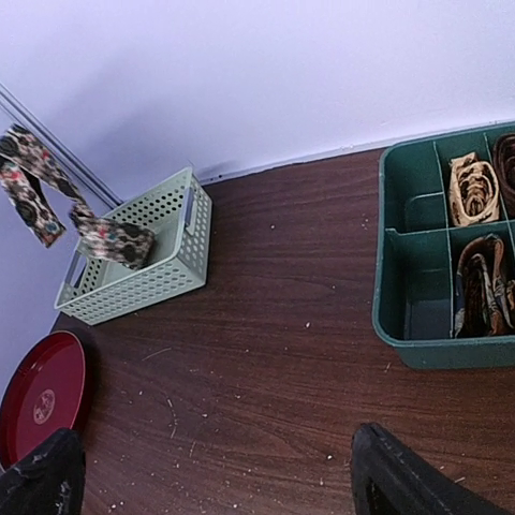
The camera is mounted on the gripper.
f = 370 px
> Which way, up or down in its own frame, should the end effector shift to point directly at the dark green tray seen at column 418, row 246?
down
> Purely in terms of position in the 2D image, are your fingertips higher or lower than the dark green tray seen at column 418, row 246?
lower
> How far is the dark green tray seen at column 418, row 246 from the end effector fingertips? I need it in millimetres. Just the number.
301
